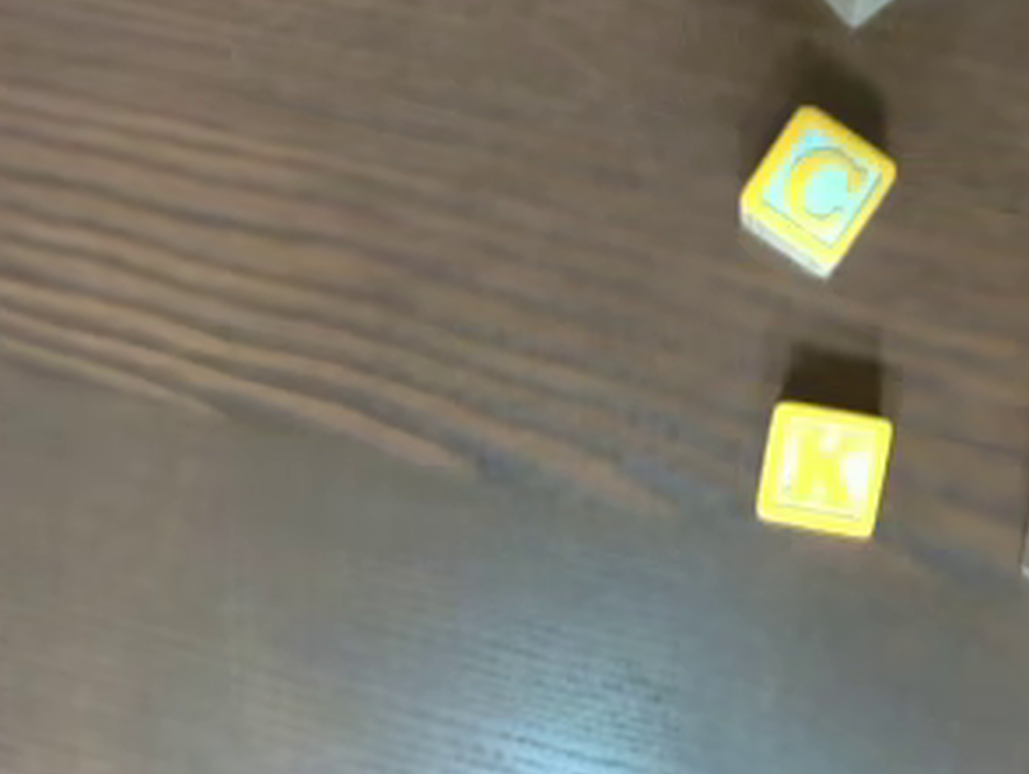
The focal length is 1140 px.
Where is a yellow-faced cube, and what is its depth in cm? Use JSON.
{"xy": [824, 180], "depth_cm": 28.4}
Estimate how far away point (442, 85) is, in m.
0.319
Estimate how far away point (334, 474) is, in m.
0.327
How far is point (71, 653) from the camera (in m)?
0.335
